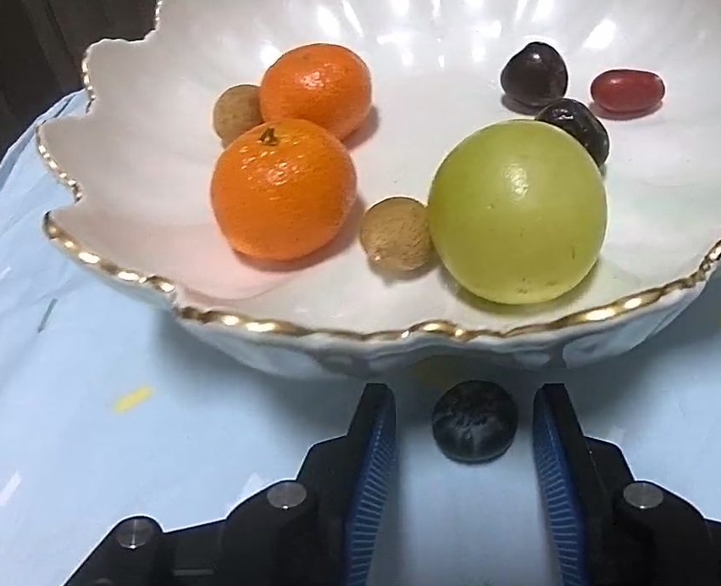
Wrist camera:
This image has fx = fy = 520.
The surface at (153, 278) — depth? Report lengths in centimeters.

approximately 10.5 centimeters

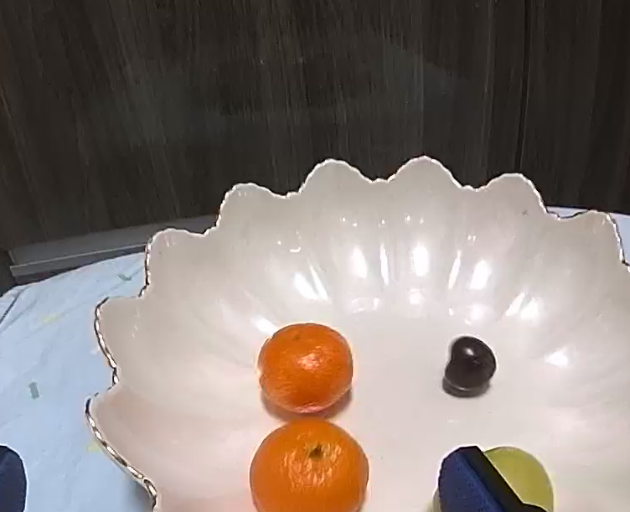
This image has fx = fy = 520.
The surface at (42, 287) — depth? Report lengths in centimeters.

approximately 34.7 centimeters

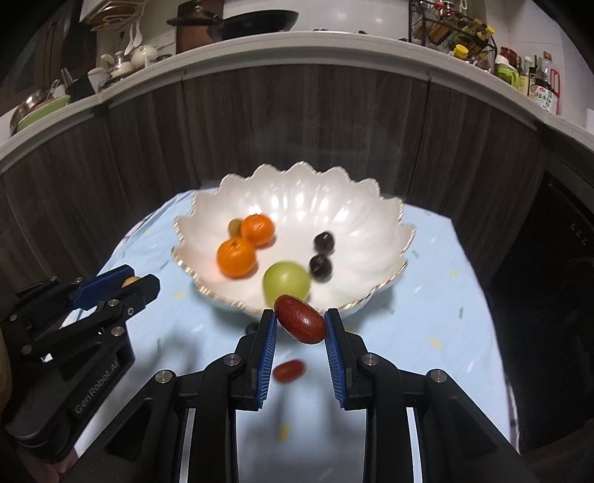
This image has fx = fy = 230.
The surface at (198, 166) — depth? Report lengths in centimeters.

approximately 60.0 centimeters

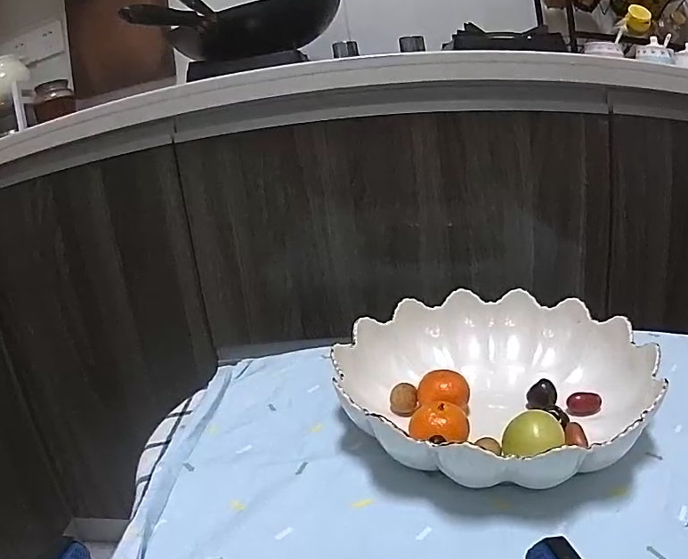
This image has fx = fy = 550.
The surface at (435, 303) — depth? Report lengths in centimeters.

approximately 76.2 centimeters

